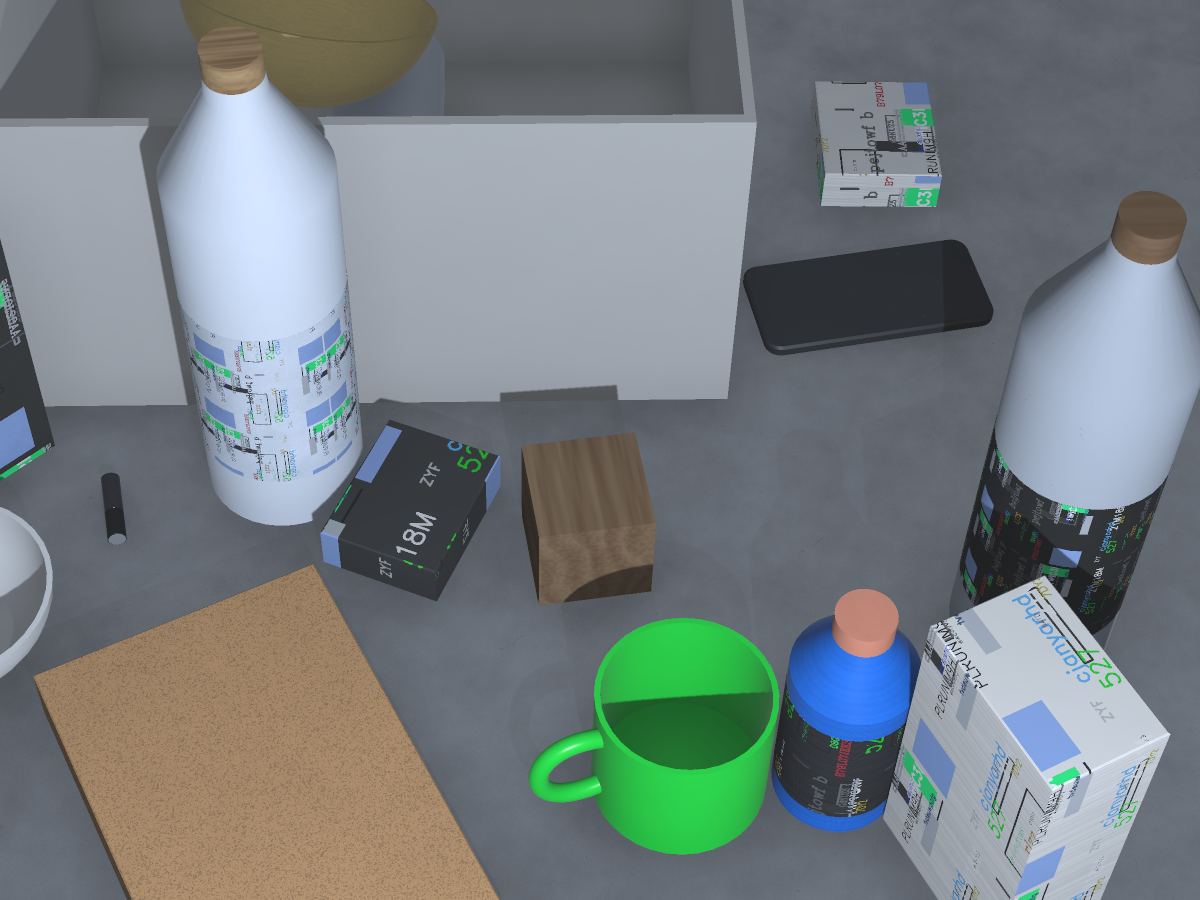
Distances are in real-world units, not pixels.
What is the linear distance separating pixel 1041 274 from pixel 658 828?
0.47 metres

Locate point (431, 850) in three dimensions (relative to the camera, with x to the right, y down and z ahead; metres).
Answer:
(-0.082, 0.194, 1.083)

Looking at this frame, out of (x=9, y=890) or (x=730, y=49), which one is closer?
(x=9, y=890)

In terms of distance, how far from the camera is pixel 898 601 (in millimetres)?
1228

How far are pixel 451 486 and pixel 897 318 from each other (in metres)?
0.30

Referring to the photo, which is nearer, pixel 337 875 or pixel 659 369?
pixel 337 875

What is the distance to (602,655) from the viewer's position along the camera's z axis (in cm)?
120.1

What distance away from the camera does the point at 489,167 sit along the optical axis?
1.16 meters

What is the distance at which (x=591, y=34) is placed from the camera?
1.48 m

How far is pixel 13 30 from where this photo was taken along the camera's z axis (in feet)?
3.96

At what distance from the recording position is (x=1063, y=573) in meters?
1.12

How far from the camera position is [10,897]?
3.618 ft

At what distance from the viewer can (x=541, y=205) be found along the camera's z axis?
1186 millimetres

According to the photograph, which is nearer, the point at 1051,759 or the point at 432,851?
the point at 1051,759

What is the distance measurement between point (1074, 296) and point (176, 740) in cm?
49.0

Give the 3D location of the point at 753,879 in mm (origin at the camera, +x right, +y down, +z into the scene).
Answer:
(77, 215, 1119)

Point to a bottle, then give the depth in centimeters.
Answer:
(844, 714), 105.6 centimeters

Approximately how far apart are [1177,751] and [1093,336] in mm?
278

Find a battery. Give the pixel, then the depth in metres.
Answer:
(113, 508), 1.242 metres
